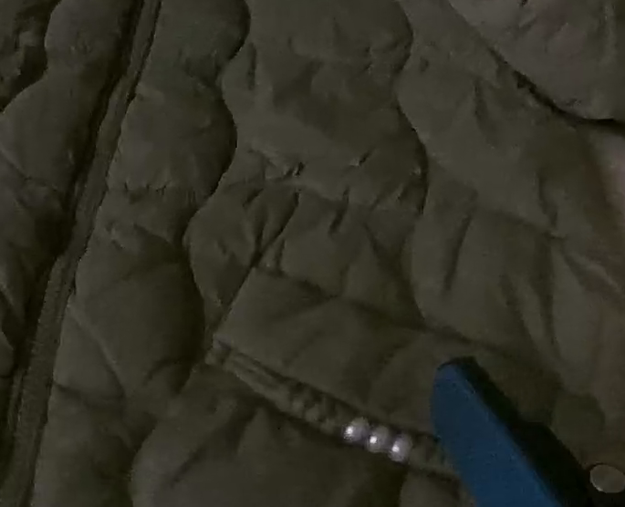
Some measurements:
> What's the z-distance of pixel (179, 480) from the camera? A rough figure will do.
Looks like 19 cm.
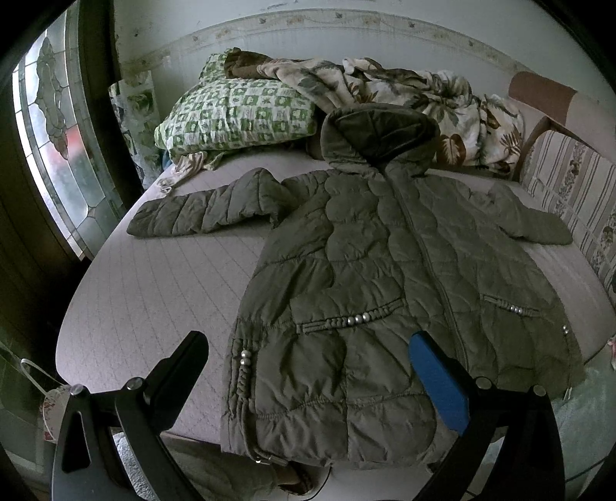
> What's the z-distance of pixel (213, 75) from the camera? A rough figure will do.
Looks like 58 cm.
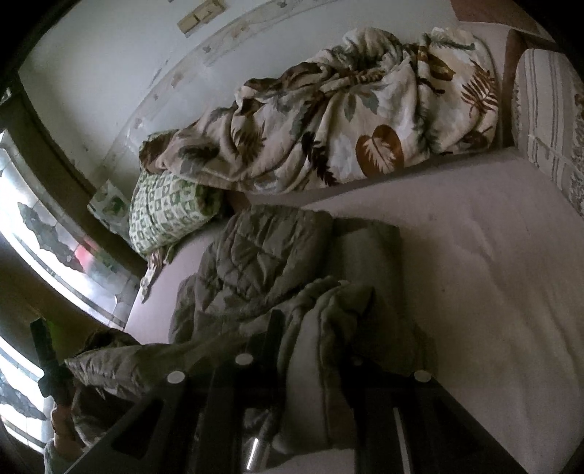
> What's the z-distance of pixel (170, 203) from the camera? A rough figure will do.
Looks like 55 cm.
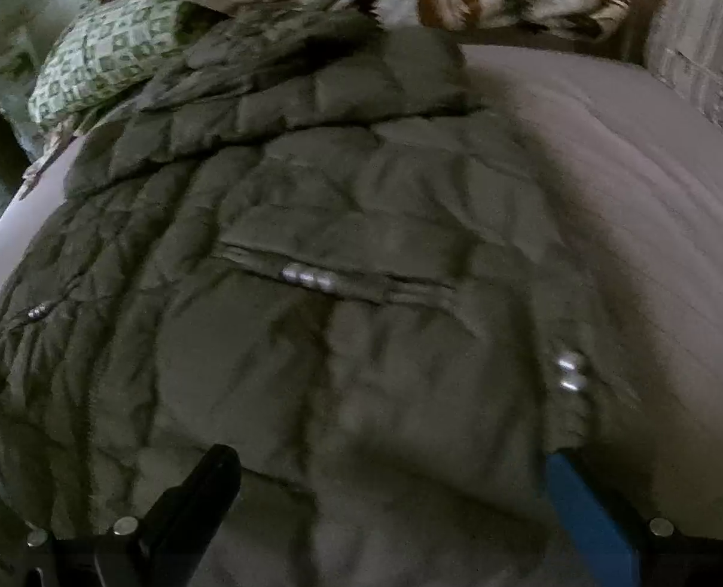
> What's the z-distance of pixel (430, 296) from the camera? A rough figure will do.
Looks like 17 cm.
